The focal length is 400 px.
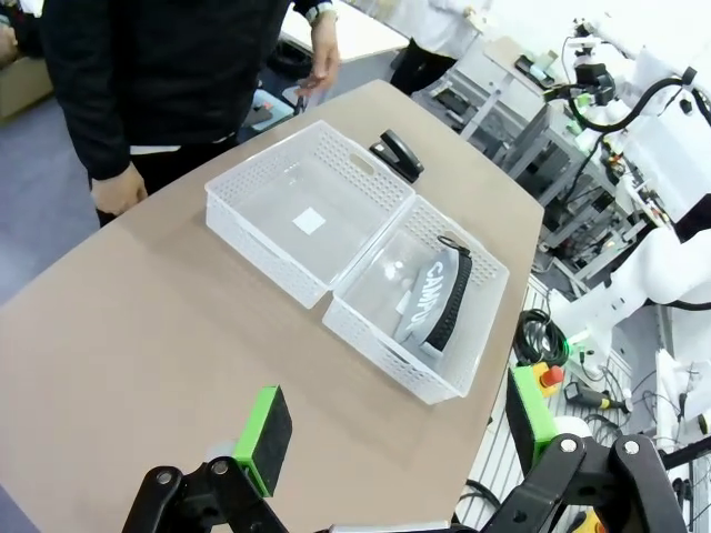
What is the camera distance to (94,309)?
1.334 ft

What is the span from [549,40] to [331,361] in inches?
136.07

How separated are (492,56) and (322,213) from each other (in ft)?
6.589

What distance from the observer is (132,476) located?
0.330 metres

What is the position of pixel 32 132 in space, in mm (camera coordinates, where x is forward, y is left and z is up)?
(1457, 1619, 702)

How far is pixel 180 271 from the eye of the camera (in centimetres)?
48.6

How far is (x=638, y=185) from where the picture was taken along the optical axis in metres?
2.105

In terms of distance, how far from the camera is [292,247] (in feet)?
1.923

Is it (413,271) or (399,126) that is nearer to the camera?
(413,271)

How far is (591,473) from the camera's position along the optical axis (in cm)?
7.8

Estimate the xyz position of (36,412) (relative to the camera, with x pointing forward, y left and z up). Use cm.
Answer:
(31.1, 33.9, -14.8)

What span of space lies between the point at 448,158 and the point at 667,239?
56.7cm

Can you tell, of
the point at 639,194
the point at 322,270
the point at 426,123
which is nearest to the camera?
the point at 322,270

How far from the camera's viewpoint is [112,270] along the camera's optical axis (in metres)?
0.442

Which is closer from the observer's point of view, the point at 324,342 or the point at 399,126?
the point at 324,342

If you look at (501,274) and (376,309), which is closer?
(376,309)

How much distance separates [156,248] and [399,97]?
808 mm

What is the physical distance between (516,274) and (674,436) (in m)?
0.705

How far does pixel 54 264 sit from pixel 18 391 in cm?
16.8

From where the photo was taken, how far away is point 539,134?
7.172ft

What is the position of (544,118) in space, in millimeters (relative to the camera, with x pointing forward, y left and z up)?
(2265, -1207, 993)

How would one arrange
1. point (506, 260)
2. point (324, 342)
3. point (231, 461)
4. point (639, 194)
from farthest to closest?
point (639, 194)
point (506, 260)
point (324, 342)
point (231, 461)

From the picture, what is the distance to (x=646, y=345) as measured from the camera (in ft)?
8.828
